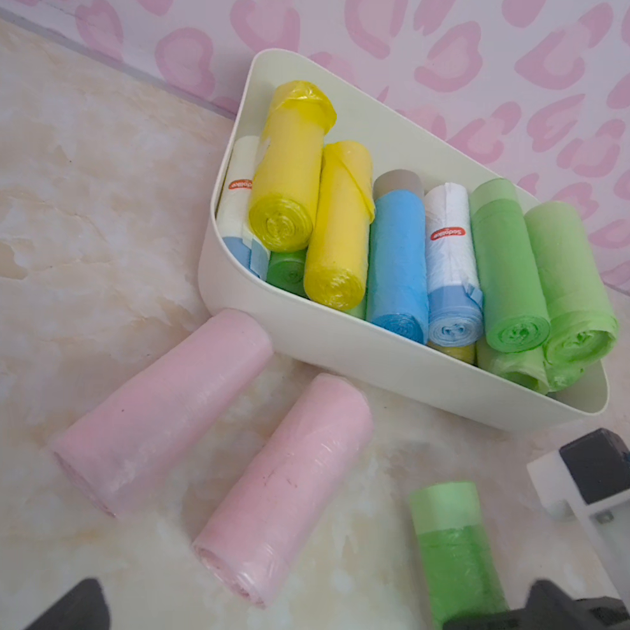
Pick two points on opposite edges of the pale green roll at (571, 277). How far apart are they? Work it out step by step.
Real size ≈ 13.5 cm
Opposite edges: (560, 202), (585, 366)
Size in pixels = √((585 - 560)² + (366 - 202)²) = 166 px
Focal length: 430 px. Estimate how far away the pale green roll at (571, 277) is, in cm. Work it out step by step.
Depth = focal length · real size / size in pixels = 430 · 13.5 / 166 = 35.0 cm
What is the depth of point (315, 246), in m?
0.291
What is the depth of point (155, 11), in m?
0.378
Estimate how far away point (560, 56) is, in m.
0.417
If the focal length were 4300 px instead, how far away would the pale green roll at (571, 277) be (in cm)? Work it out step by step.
Depth = focal length · real size / size in pixels = 4300 · 13.5 / 166 = 349.7 cm
